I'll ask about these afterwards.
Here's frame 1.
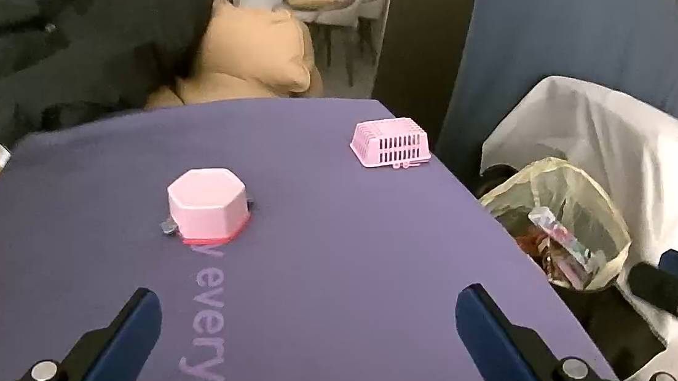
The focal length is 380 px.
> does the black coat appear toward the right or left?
left
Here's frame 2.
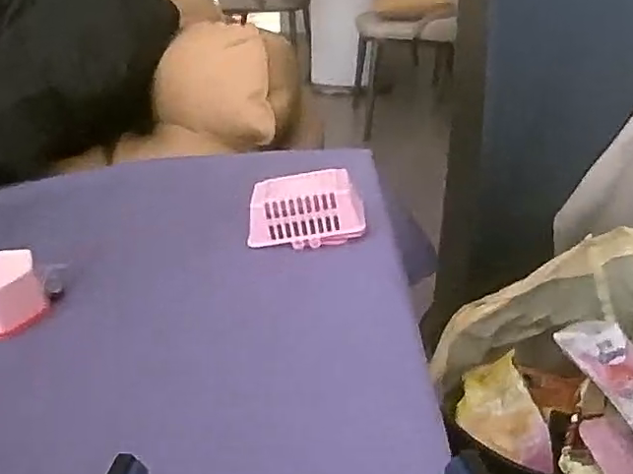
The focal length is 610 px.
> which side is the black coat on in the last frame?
left
